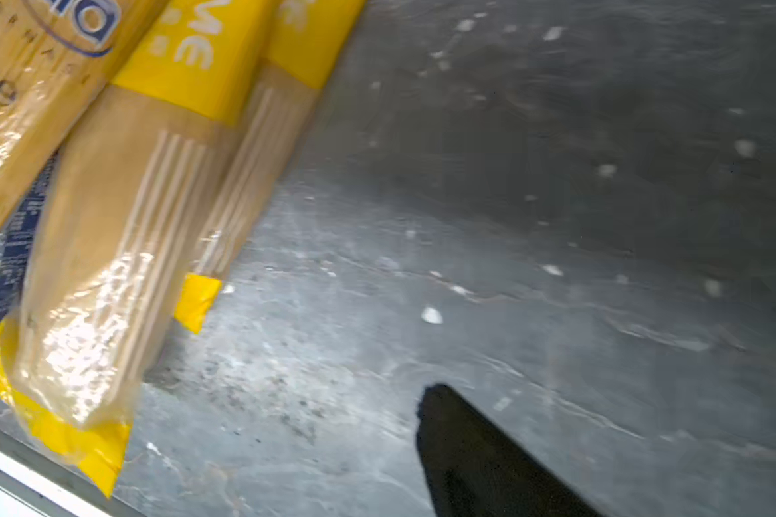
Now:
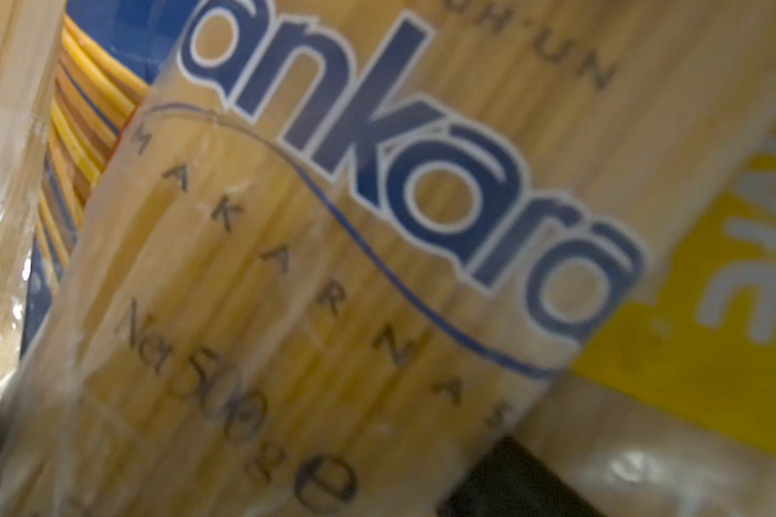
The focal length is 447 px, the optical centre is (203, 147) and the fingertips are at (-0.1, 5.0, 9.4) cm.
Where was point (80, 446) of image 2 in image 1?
out of view
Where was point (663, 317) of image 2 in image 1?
[164, 60]
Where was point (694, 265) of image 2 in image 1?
[176, 38]
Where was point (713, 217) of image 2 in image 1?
[184, 20]
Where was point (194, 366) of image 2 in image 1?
out of view
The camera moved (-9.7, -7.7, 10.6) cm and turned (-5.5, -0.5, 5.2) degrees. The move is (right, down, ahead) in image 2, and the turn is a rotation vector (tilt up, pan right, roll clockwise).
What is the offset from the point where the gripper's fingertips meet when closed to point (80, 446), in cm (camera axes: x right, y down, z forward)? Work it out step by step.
Match in image 1: out of view, so can't triangulate
Depth by eye ≈ 7.5 cm
Right of the camera ≈ -2.1 cm
Down from the camera ≈ 4.7 cm
From the fingertips = (right, down, depth) - fingertips = (-2.1, 4.7, 7.5) - (-0.1, 5.0, 9.4) = (-2.0, -0.3, -1.9) cm
If I closed now, would that point be between the fingertips? maybe
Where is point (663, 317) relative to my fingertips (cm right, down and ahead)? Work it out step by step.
Match in image 1: (164, 60)
Lens distortion: small
With the camera's turn undone = (164, 60) rotated by (5.5, 0.5, -5.2) degrees = (157, 18)
Disparity in x = 157 - 663 = -506 px
Pixels from centre = 157 - 203 = -46 px
Depth = (focal length * move right - pixels from centre * move ahead) / disparity = (447 * (-9.7) - (-46) * 10.6) / (-506) = (-4335.9 - (-487.6)) / (-506) = -3848.3 / (-506) = 7.6 cm
Right of the camera ≈ 7.9 cm
Down from the camera ≈ 2.7 cm
From the fingertips = (right, down, depth) - fingertips = (7.9, 2.7, 7.6) - (-0.1, 5.0, 9.4) = (8.0, -2.3, -1.8) cm
If I closed now, would that point be between the fingertips? no
